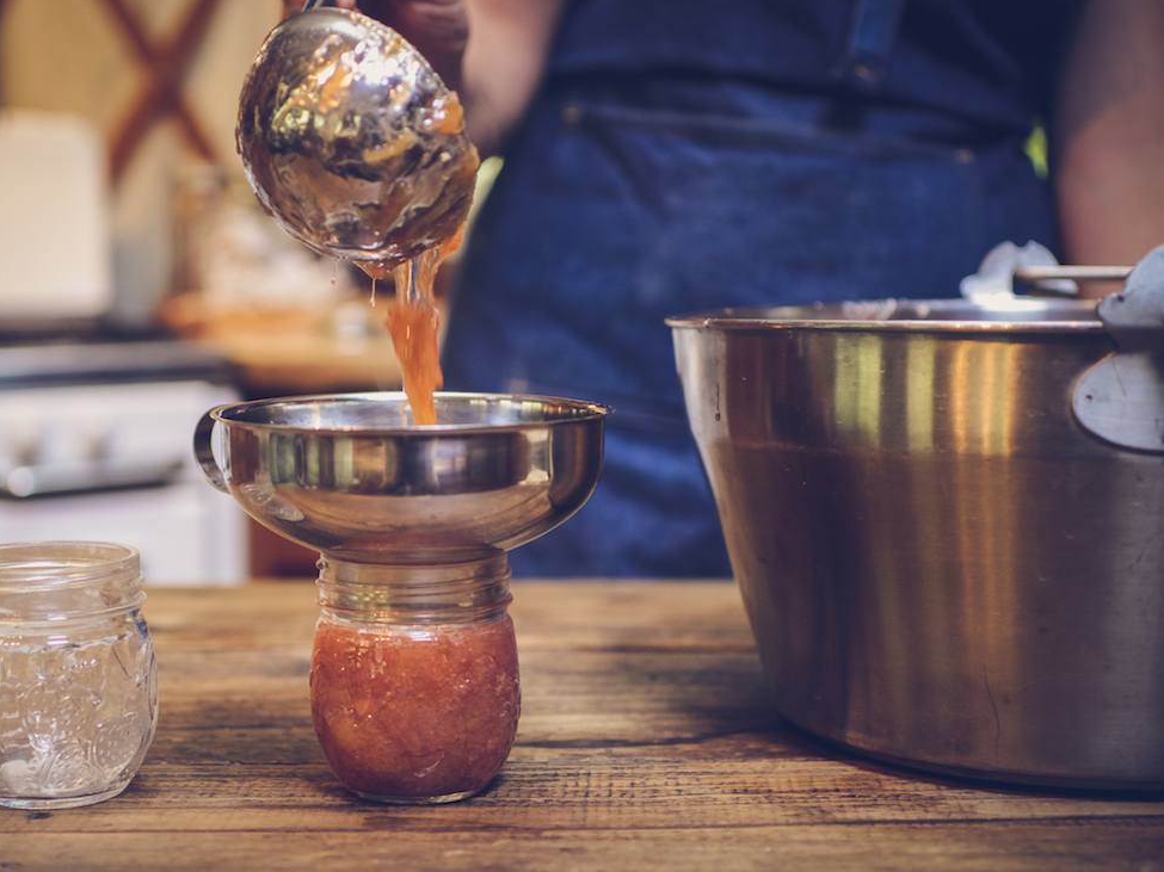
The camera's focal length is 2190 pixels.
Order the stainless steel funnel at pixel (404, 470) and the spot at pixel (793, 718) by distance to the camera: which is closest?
The stainless steel funnel at pixel (404, 470).

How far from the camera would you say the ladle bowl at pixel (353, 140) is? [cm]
76 cm.

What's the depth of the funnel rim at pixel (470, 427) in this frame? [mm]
740 mm.

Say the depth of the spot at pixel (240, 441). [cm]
77 cm.

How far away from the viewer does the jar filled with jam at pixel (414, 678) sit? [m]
0.77 m.

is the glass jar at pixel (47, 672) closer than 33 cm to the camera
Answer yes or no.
No.

